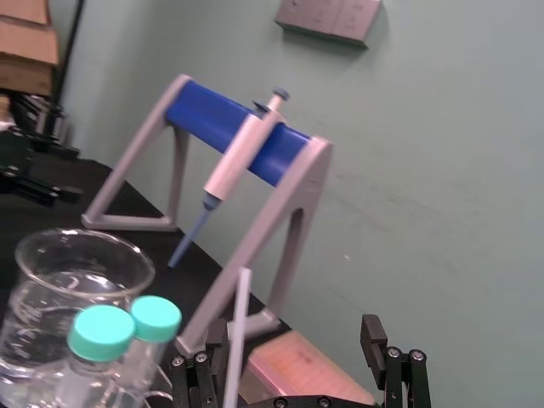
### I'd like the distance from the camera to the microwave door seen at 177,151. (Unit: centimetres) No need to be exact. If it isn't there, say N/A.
N/A

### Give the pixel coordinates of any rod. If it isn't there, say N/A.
239,340

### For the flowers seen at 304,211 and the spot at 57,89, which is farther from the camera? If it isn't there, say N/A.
N/A

